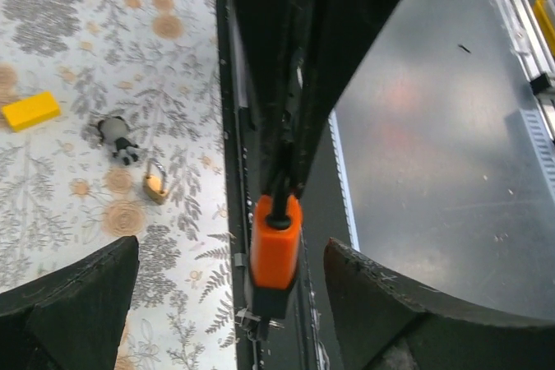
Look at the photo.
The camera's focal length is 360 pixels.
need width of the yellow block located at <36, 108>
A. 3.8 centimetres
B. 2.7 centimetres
B
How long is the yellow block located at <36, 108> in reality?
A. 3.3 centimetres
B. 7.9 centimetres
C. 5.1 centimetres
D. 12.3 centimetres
C
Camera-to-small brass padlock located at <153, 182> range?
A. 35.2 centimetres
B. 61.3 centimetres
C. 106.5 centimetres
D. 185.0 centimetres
A
